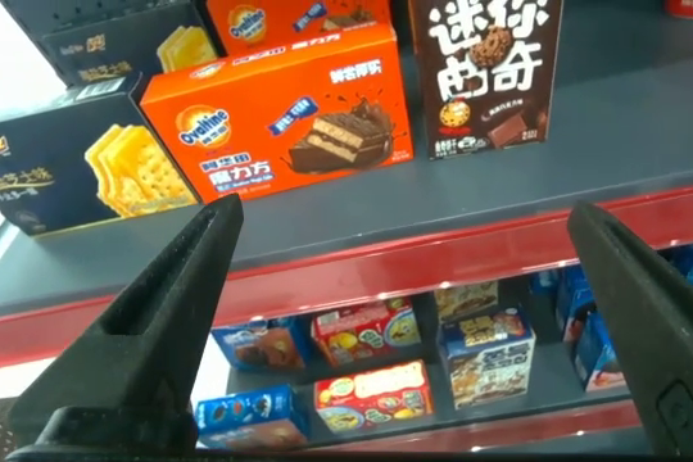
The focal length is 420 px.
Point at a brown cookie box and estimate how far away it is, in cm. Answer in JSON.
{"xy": [488, 71], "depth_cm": 27.9}
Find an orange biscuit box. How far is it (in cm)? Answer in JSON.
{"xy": [282, 122], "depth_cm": 29.5}
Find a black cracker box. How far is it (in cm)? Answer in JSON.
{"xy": [66, 167], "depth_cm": 32.1}
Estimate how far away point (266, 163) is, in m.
0.32
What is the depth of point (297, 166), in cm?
32.4
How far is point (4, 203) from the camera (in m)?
0.34
